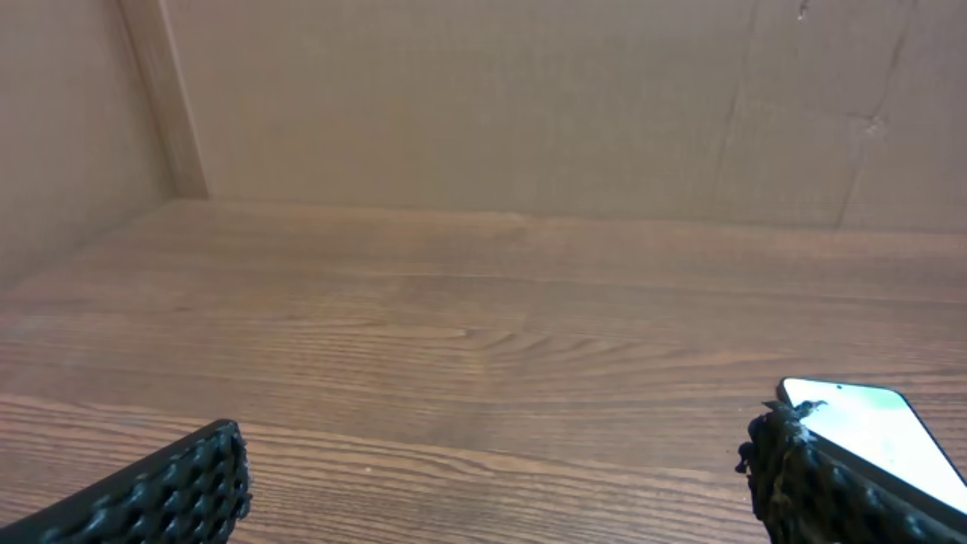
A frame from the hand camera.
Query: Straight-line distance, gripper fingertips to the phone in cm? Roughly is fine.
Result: 32cm
